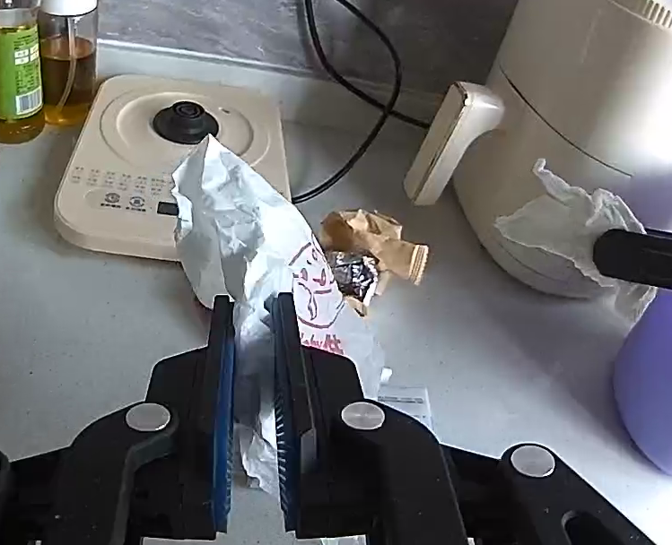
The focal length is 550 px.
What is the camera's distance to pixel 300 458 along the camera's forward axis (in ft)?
0.271

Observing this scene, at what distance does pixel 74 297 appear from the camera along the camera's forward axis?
323mm

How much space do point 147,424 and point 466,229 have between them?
1.454ft

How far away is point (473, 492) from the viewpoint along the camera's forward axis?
0.249ft

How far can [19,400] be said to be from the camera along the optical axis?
0.264 metres

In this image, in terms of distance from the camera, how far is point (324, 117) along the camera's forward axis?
1.783 feet

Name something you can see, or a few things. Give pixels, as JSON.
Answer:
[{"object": "crumpled white paper bag", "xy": [240, 218]}]

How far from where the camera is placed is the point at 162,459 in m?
0.075

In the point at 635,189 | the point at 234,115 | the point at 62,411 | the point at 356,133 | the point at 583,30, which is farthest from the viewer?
the point at 356,133

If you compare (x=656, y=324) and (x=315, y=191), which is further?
(x=315, y=191)

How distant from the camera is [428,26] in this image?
0.503m

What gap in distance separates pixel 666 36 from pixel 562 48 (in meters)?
0.085

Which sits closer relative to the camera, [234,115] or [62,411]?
[62,411]

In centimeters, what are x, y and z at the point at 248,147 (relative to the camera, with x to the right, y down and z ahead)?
(-7.2, -10.3, 44.3)

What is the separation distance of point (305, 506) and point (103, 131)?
402mm

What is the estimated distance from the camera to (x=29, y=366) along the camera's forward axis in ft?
0.921

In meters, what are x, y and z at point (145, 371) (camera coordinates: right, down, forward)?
(-0.108, 0.061, 0.306)

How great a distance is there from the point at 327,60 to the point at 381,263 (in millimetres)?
239
